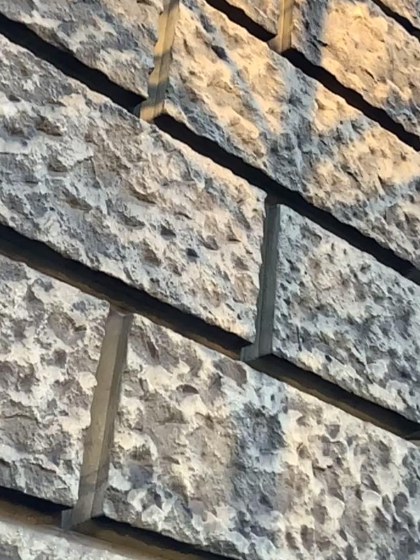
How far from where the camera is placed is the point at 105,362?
88.4 inches

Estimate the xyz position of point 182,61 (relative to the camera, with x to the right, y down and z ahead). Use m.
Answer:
(-0.07, -0.59, 2.72)

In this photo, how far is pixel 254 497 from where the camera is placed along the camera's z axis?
8.02 feet

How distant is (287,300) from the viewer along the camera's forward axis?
2.73 meters

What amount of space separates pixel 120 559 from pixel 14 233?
687 mm

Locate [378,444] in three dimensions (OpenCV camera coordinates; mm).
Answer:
(454, 437, 2815)

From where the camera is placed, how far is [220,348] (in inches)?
98.4

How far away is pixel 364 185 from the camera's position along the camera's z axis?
314 cm

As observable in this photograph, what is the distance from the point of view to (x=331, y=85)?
318 centimetres

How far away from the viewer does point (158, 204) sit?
2.49 meters

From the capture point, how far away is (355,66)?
3.31 metres

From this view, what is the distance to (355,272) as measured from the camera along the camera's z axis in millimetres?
2966

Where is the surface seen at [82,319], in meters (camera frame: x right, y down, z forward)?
(-0.28, 0.08, 2.22)
